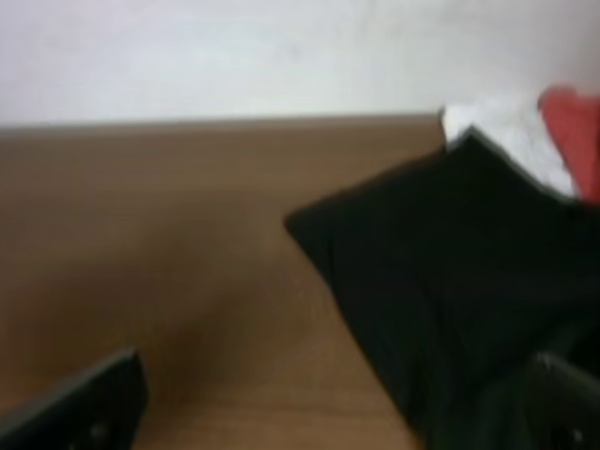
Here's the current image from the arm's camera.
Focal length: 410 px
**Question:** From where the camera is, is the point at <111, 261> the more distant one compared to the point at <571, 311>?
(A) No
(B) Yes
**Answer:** B

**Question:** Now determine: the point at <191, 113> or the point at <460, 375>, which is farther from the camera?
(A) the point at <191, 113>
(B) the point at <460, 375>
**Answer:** A

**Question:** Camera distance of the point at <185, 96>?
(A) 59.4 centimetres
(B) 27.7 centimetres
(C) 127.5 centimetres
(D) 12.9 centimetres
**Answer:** A

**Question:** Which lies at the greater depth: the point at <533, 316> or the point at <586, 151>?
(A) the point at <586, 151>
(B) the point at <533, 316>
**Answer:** A

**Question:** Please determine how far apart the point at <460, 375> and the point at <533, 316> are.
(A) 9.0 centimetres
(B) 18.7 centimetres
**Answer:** A

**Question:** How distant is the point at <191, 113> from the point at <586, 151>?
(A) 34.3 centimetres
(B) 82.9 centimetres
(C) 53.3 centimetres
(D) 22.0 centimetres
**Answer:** C

